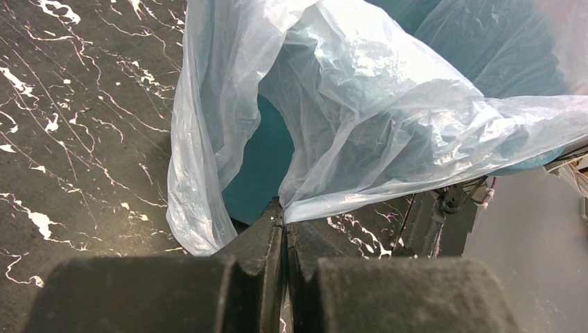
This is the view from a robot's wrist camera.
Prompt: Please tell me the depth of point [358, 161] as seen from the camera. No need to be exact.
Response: About 0.11 m.

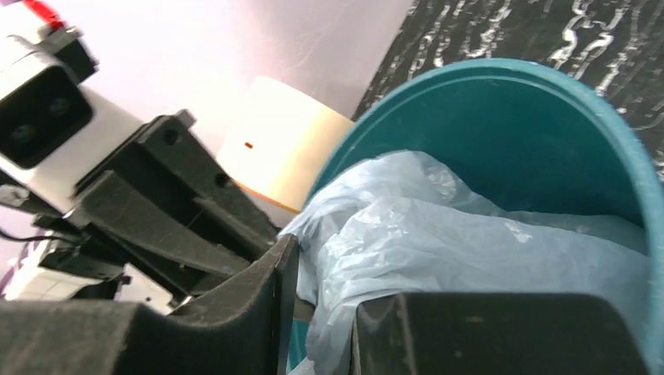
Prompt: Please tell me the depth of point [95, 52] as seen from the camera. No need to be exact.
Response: About 0.65 m.

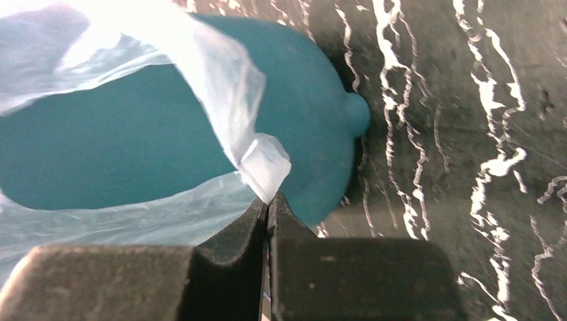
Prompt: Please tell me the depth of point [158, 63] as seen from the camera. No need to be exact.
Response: About 0.13 m.

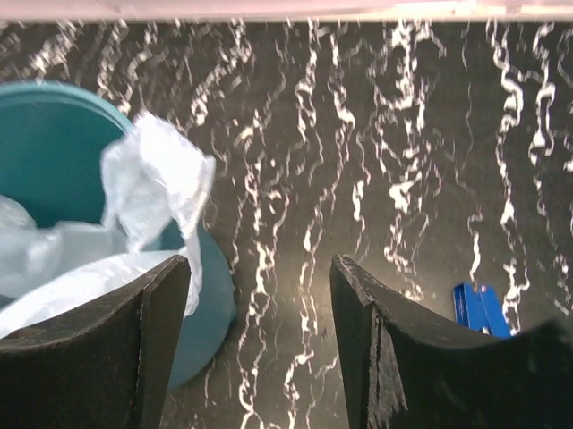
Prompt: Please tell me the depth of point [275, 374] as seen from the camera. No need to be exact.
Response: About 0.44 m.

